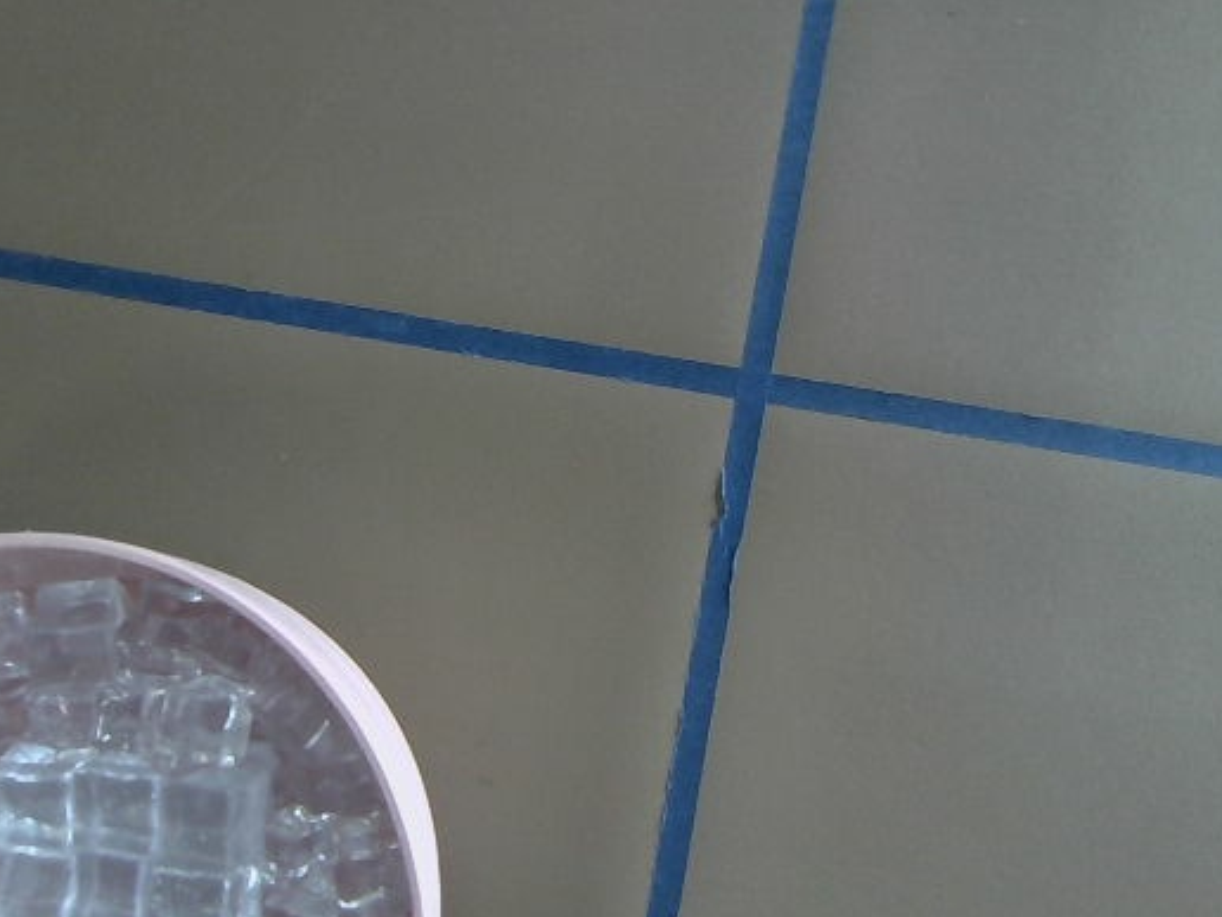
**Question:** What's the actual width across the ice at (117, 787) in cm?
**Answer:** roughly 2.3 cm

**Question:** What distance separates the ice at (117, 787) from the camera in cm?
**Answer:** Close to 29.8 cm.

